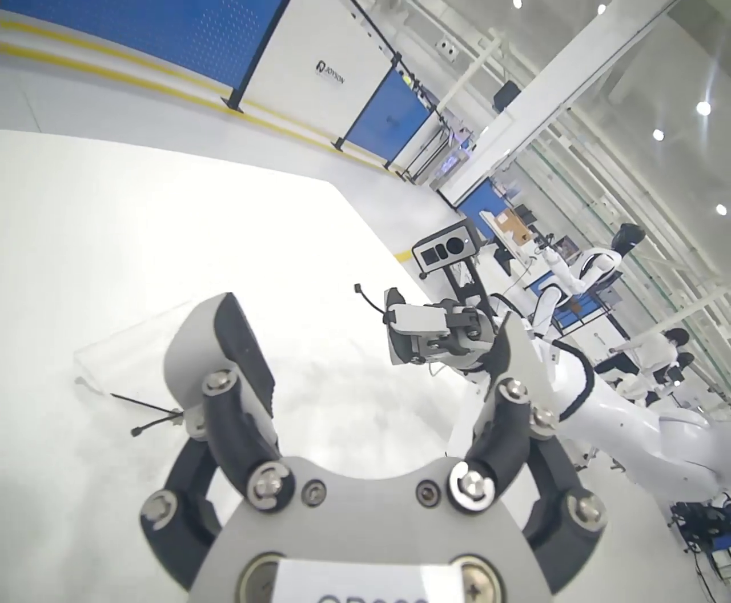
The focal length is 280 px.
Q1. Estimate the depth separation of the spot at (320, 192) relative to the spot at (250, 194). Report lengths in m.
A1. 0.20 metres

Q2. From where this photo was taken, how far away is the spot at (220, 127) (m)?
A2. 1.83 metres

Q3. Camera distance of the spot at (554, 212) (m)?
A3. 5.11 metres

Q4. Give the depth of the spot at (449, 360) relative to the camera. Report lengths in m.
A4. 0.26 metres

